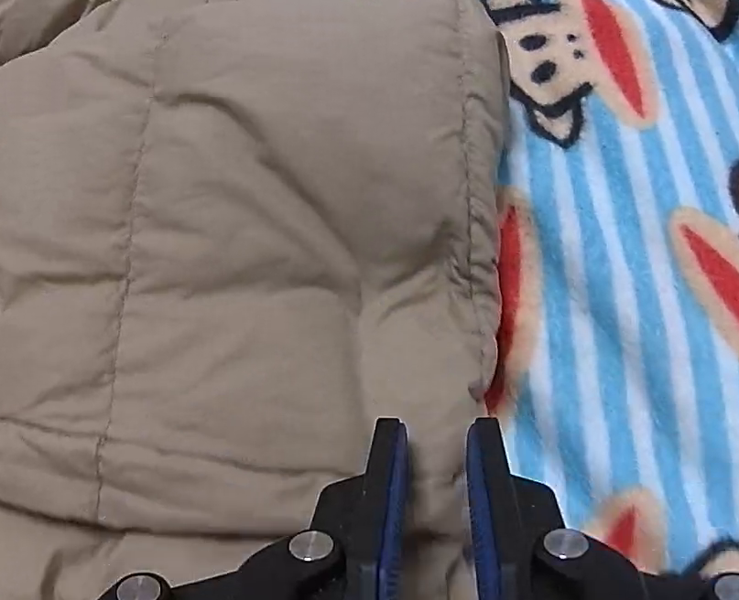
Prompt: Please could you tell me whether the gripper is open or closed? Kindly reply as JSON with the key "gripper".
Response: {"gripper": "open"}

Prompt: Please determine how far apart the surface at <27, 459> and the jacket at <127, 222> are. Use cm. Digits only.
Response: 6.9

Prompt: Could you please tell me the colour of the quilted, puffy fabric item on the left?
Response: The quilted, puffy fabric item is beige-brown.

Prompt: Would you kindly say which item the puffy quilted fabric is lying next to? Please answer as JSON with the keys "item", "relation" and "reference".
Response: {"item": "puffy quilted fabric", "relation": "next to", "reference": "striped fleecy cloth with cartoon prints"}

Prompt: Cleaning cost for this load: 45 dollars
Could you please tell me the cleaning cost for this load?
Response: 45 dollars

